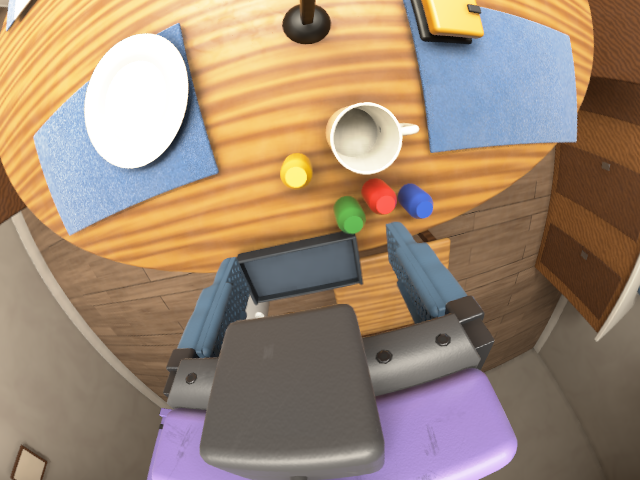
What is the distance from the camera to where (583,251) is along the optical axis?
987 millimetres

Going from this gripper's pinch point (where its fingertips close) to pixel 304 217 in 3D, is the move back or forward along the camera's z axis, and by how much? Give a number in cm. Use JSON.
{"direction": "forward", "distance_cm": 25.2}

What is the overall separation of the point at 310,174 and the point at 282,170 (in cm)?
3.7

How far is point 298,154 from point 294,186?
6.0cm

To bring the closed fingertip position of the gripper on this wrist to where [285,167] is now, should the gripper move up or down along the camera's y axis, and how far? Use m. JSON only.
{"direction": "up", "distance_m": 0.106}

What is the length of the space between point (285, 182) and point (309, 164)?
40 millimetres

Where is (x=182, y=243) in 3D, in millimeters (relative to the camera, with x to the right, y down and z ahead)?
(-256, 7, 418)

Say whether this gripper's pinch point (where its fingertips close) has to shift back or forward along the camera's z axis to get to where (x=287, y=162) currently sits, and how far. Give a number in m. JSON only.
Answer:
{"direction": "forward", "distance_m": 0.158}

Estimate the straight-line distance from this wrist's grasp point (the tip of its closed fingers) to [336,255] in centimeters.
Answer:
28.1

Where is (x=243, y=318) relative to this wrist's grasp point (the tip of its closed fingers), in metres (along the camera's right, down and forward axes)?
(-0.040, 0.034, -0.022)

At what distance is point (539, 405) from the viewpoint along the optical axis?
1682 millimetres

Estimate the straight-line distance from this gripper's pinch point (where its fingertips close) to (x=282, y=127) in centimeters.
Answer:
25.7

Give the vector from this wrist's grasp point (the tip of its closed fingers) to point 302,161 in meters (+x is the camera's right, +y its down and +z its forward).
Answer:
(-0.019, -0.114, 0.158)

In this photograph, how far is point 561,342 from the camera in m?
1.820

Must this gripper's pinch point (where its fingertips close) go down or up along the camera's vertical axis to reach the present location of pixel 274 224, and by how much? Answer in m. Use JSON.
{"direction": "up", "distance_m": 0.038}

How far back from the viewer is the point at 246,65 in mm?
287

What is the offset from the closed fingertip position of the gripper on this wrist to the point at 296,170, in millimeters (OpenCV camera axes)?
(-26, -100, 152)

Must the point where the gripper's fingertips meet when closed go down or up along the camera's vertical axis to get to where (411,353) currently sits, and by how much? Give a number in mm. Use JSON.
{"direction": "down", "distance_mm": 19}

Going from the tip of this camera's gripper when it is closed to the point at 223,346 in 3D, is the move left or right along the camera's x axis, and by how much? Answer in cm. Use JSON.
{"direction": "left", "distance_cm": 1.8}

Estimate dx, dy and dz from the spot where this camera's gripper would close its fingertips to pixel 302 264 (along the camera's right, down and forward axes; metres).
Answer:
(-0.027, 0.031, 0.284)
